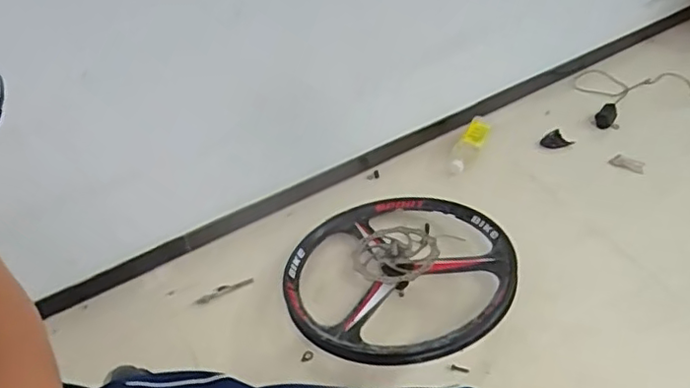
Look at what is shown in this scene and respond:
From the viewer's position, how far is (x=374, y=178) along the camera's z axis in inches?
53.56

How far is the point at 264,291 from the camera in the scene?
1145mm

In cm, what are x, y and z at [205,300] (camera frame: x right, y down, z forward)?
(-26.3, 20.2, 113.9)

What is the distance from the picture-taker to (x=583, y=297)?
1.107 m

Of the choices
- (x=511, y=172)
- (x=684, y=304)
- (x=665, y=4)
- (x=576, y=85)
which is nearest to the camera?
(x=684, y=304)

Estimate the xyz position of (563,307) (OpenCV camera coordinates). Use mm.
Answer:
(397, 207, 1100)

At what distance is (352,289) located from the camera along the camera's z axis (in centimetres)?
117.4

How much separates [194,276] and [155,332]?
0.125m

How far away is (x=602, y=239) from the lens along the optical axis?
3.933 feet

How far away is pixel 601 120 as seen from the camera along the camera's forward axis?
144.8 cm

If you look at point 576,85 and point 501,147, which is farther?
point 576,85

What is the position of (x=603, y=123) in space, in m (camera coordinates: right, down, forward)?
(0.621, -0.169, 1.450)

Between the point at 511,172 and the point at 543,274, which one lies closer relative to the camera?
the point at 543,274

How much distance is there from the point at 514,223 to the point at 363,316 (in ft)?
1.370

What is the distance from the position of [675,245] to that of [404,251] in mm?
548

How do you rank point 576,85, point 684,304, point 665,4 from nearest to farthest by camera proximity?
1. point 684,304
2. point 576,85
3. point 665,4

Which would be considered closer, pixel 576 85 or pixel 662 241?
pixel 662 241

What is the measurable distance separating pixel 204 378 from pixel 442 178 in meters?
0.974

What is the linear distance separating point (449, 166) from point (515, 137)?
0.646ft

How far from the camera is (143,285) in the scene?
1151mm

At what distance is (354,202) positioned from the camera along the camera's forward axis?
1299 millimetres

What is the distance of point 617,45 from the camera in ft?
5.655

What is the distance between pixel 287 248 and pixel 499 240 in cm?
40.9
